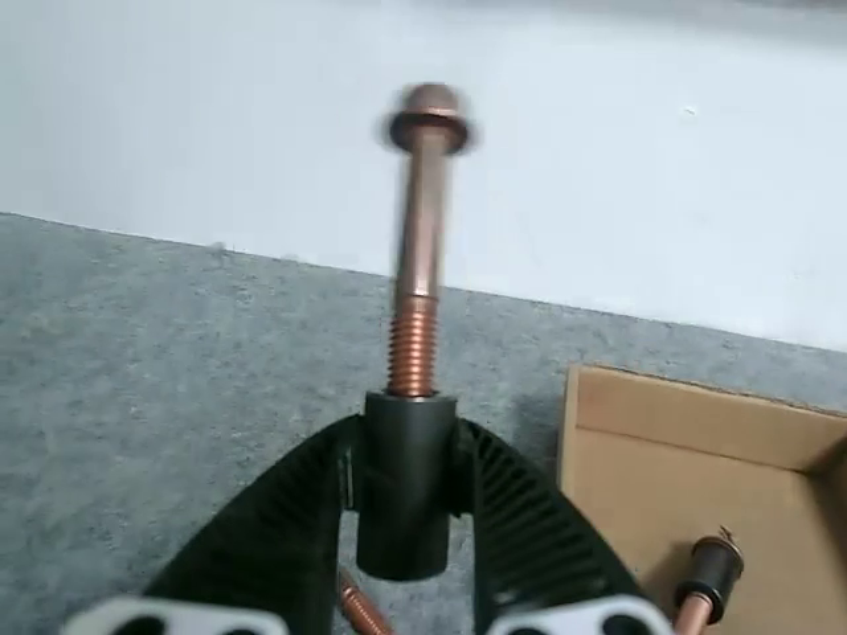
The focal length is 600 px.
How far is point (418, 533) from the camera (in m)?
0.11
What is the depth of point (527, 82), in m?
0.40
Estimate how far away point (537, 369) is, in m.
0.38
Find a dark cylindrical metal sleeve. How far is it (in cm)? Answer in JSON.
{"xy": [406, 433], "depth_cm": 10.5}
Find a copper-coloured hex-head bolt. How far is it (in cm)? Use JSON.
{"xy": [430, 128], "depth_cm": 11.7}
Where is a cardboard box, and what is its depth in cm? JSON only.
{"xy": [666, 462], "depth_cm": 31.7}
